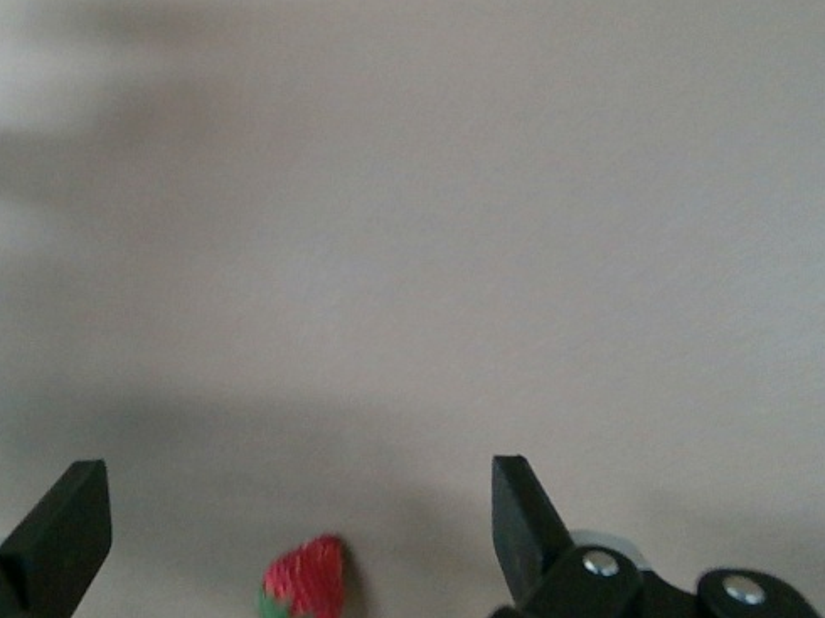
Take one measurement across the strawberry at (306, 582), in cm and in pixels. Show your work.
Real size ≈ 3.0 cm
Edges: (261, 582), (344, 582)
Apparent size = 344 - 261 = 83 px
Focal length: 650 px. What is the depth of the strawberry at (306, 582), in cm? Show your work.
Depth = focal length · real size / apparent size = 650 · 3.0 / 83 = 23.5 cm
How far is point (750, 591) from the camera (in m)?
0.09
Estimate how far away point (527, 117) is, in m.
0.26
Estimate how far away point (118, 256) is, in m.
0.31
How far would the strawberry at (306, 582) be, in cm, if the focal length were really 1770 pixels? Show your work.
Depth = focal length · real size / apparent size = 1770 · 3.0 / 83 = 64.0 cm
